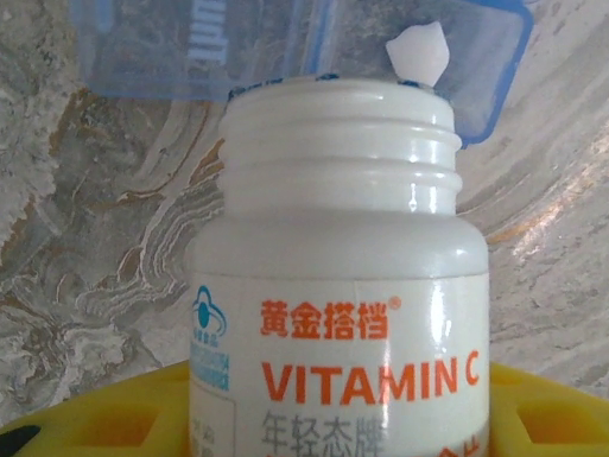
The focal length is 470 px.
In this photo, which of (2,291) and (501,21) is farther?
(2,291)

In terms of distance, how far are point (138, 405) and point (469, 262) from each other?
0.178ft

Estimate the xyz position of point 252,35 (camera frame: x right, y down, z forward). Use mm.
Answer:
(-13, -47, 112)

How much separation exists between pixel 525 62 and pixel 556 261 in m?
0.055

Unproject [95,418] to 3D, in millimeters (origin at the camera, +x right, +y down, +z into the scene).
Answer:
(-31, 28, 72)

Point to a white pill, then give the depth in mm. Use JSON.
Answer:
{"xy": [420, 52], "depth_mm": 105}

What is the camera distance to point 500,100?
4.19 inches

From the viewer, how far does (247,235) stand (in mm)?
62

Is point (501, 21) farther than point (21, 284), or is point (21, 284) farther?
point (21, 284)

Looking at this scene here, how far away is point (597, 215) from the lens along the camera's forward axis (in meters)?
0.114

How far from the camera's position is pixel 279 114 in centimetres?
6.3

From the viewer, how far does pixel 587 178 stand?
11.1 cm

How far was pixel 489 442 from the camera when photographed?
0.214 ft

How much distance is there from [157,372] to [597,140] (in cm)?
10.9

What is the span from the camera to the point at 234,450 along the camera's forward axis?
0.197 feet

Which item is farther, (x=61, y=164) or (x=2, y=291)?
(x=2, y=291)

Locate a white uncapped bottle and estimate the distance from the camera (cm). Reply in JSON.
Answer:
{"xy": [342, 279], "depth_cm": 5.7}

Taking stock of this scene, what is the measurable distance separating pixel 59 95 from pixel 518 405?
0.436ft

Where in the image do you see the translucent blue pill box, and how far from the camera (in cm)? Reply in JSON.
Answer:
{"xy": [486, 39], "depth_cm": 10.1}

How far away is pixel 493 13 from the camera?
0.322 ft
